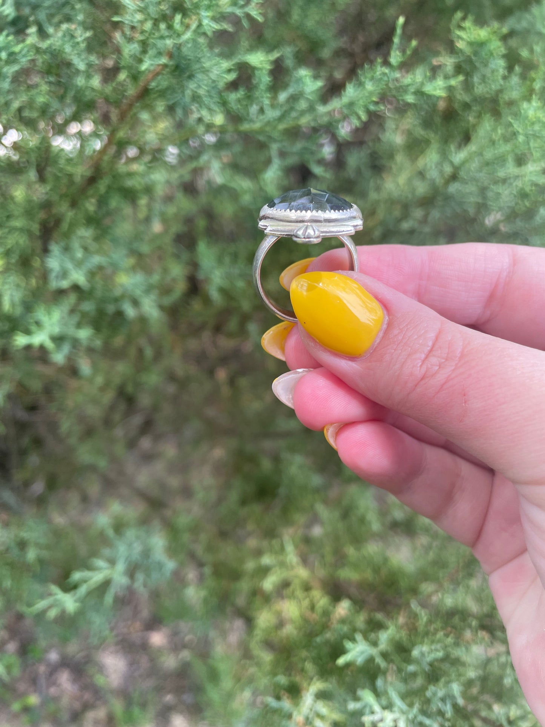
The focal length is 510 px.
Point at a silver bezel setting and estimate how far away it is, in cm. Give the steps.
Pixel: (307, 220)
Opposite edges: (258, 223), (363, 223)
Apparent size = 363 - 258 = 105 px
Real size ≈ 2.1 cm
Distance = focal length · real size / apparent size = 510 · 2.1 / 105 = 10.2 cm
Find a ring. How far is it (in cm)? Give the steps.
Pixel: (306, 229)
Opposite edges: (254, 278), (342, 198)
Apparent size = √((342 - 254)² + (278 - 198)²) = 119 px
Real size ≈ 2.4 cm
Distance = focal length · real size / apparent size = 510 · 2.4 / 119 = 10.3 cm
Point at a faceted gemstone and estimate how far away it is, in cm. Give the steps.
Pixel: (310, 201)
Opposite edges: (269, 202), (351, 204)
Apparent size = √((351 - 269)² + (204 - 202)²) = 82 px
Real size ≈ 1.6 cm
Distance = focal length · real size / apparent size = 510 · 1.6 / 82 = 10.0 cm
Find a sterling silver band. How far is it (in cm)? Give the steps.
Pixel: (259, 262)
Opposite edges: (255, 286), (355, 246)
Apparent size = √((355 - 255)² + (286 - 246)²) = 108 px
Real size ≈ 2.5 cm
Distance = focal length · real size / apparent size = 510 · 2.5 / 108 = 11.8 cm
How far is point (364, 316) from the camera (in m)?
0.10
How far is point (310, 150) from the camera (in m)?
0.15
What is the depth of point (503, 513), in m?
0.14
